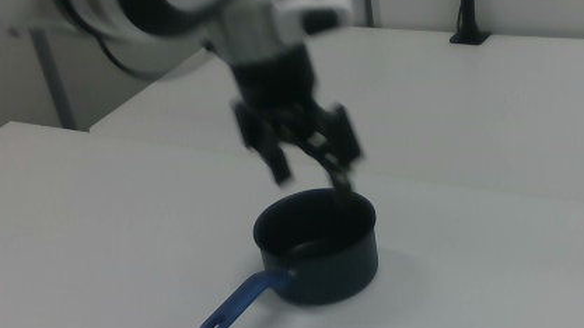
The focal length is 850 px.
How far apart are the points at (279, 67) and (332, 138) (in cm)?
7.9
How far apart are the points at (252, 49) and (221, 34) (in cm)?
3.0
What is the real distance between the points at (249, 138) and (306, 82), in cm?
12.0
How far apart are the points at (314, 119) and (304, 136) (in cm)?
2.2
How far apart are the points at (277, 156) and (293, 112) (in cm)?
9.8
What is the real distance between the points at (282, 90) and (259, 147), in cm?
11.5
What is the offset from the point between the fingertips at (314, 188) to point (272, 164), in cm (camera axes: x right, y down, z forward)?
-4.4, -2.5, 1.0
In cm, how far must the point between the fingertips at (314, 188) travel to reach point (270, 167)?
5.2
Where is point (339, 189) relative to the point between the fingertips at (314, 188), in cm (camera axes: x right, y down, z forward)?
2.6, 0.3, -4.5
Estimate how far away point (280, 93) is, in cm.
77.4
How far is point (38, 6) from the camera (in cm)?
70.4
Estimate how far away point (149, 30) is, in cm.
66.0
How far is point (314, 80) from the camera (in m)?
0.800
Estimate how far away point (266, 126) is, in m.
0.827
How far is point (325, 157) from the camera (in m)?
0.807
